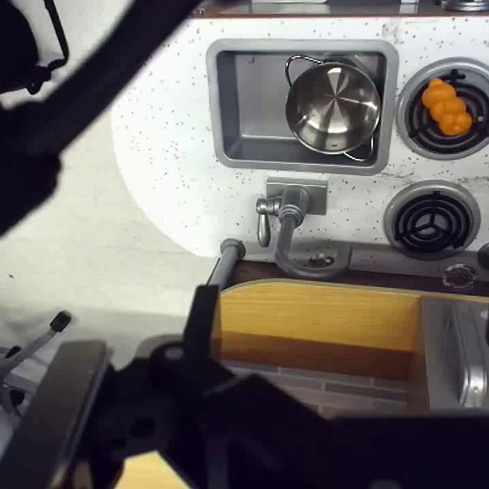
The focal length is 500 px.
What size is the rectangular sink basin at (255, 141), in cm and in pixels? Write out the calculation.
Physical size ~ 25.5 cm
Edges: (210, 106), (393, 107)
Size in the image = sqrt((393 - 210)**2 + (107 - 106)**2) = 183 px
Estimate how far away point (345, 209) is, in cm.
76.4
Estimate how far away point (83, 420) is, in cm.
9.2
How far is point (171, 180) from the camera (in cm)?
80.0
